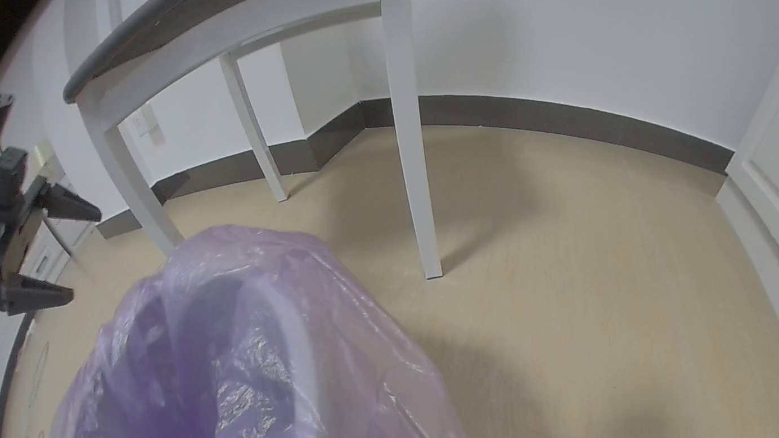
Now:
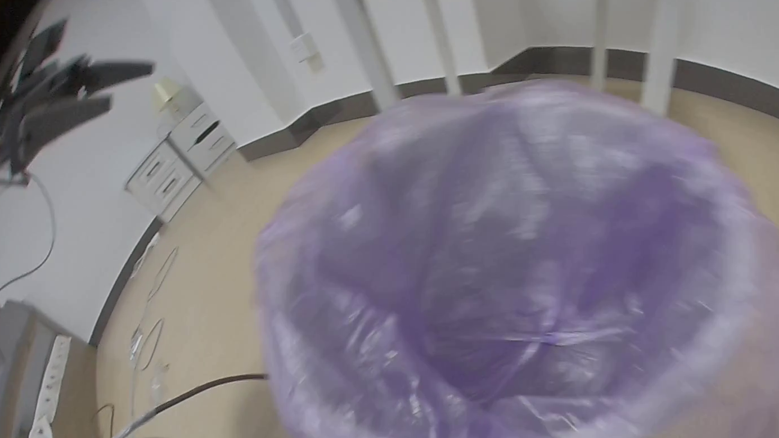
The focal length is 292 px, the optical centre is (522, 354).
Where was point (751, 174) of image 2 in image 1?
[575, 214]
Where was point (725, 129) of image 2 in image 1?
[554, 167]
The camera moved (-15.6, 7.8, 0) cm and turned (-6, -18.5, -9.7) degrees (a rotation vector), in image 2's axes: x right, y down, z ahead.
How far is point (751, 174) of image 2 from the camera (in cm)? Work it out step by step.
Match in image 1: (575, 214)
Lens distortion: too large to triangulate
Depth by eye ≈ 44.1 cm
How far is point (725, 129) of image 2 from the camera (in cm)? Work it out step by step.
Match in image 1: (554, 167)
Lens distortion: too large to triangulate
Depth by eye ≈ 51.4 cm
